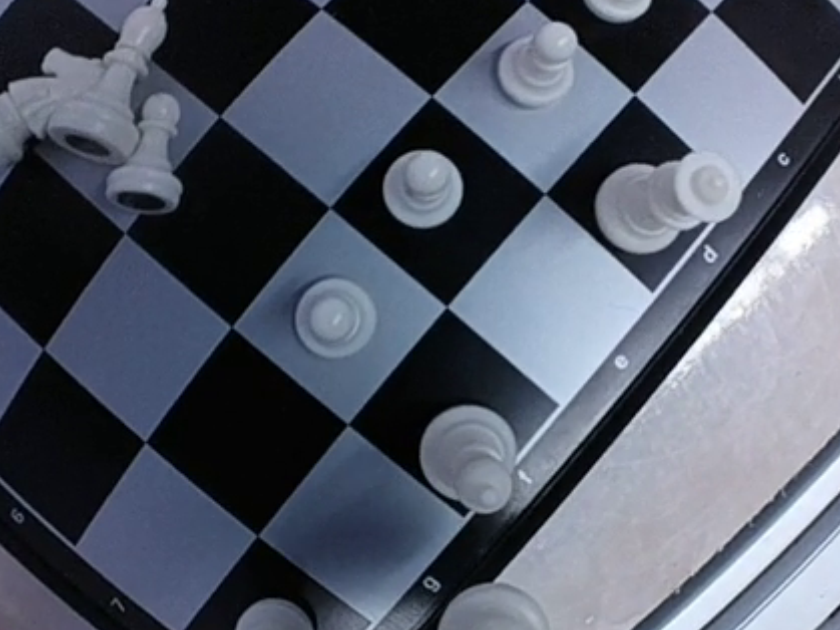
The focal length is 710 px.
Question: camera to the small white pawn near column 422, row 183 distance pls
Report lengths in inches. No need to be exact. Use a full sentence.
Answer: The z-distance from the camera to the small white pawn near column 422, row 183 is 5 inches.

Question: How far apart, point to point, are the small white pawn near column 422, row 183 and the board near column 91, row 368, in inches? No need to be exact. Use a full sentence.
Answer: The Euclidean distance from the small white pawn near column 422, row 183 to the board near column 91, row 368 measures 3 inches.

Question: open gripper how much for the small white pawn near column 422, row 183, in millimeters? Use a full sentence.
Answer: The physical width of the small white pawn near column 422, row 183 comes out to 16 millimeters.

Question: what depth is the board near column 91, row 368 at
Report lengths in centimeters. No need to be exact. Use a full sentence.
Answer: The board near column 91, row 368 lies at roughly 14 centimeters from the camera.

